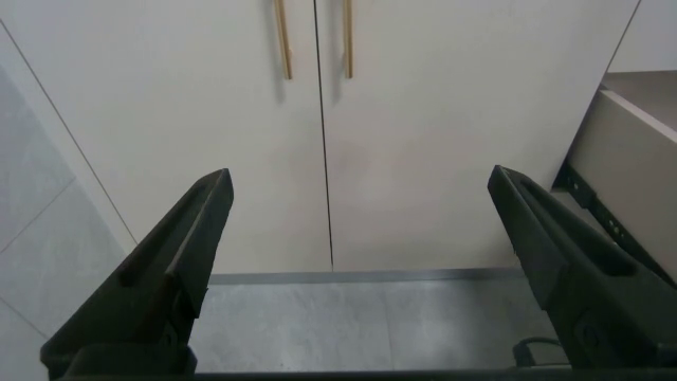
> How far from the camera would you say the cabinet doors @ (317, 126) is? Roughly is fine.
About 549 mm.
> Camera distance of point (32, 130)? Roughly is fine.
About 518 mm.
> I'm checking: point (78, 67) further than 1000 mm from the camera? Return a boolean.
False
